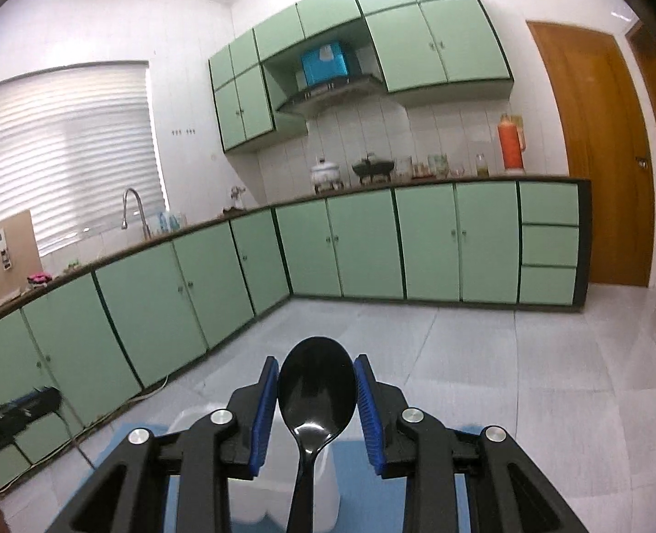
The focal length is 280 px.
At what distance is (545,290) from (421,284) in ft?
2.606

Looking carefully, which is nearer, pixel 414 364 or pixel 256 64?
pixel 414 364

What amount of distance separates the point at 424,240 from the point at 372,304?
1.948 feet

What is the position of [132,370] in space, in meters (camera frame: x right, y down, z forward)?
(-1.015, 0.523, 1.131)

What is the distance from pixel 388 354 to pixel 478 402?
1.759ft

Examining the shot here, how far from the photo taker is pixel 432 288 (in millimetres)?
1660

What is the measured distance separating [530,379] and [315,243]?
1593 mm

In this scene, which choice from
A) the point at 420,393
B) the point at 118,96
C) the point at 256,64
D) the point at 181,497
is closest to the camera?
the point at 181,497

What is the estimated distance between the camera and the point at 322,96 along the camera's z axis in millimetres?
1716

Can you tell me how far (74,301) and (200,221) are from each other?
1.332 metres

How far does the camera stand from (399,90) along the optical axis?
1443mm

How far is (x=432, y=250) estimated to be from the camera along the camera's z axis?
158.6 cm

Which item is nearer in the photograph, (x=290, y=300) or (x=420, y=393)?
(x=420, y=393)

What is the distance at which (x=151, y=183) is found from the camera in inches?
68.57

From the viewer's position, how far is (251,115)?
2.018 meters

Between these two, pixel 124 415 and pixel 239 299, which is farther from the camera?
pixel 239 299

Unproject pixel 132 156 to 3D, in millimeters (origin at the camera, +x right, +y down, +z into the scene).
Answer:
(-1411, -844, 1586)

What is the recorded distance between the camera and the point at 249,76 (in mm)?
1889

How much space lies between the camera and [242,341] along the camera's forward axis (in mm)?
1716

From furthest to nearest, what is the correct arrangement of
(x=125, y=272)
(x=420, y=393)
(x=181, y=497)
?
(x=125, y=272) → (x=420, y=393) → (x=181, y=497)

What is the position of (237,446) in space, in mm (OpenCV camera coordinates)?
(-24, 47, 61)

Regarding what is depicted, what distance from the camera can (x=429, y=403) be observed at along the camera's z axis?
3.086ft

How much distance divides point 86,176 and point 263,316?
5.540ft
